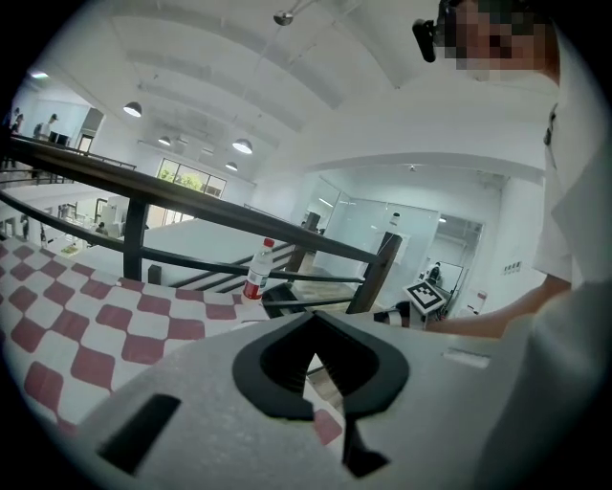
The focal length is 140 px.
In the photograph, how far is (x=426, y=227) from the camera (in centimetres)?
276.9

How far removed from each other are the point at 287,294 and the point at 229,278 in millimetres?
981

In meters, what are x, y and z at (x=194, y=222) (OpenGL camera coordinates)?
(-1.513, 0.285, -1.606)

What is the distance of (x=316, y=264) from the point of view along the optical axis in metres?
4.728

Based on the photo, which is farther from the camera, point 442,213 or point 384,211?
point 384,211

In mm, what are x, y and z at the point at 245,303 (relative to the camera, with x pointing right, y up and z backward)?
(-222, -207, -456)

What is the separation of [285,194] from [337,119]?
2.291 meters

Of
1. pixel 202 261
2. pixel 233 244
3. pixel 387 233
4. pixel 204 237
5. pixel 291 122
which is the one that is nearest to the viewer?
pixel 202 261

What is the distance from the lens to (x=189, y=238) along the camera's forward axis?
5.219 feet

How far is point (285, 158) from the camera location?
3868mm

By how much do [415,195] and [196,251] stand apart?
4.574 m

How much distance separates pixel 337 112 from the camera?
2525mm

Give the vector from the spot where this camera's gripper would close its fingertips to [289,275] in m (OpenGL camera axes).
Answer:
(-0.112, -0.105, -0.618)

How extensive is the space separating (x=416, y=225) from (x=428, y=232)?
13.30 inches

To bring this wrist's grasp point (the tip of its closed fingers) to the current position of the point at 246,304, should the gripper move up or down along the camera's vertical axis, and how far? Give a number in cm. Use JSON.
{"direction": "down", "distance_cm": 15.7}

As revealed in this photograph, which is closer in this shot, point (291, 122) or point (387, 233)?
point (387, 233)

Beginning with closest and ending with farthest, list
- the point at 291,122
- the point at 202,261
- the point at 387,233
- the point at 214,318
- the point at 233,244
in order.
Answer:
the point at 214,318 < the point at 202,261 < the point at 387,233 < the point at 233,244 < the point at 291,122

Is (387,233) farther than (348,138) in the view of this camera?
No

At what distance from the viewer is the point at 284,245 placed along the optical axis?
2.453m

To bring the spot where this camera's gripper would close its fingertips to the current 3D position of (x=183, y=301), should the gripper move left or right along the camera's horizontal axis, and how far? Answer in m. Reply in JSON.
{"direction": "left", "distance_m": 0.379}

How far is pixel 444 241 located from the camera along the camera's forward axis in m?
3.678

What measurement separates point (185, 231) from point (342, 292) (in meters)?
3.252

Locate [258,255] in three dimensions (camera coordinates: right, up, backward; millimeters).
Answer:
(-162, -35, -445)

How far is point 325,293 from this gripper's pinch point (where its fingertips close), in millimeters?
2997

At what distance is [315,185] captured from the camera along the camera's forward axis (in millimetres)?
3688

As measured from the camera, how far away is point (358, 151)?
188.9 cm

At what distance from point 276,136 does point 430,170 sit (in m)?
4.624
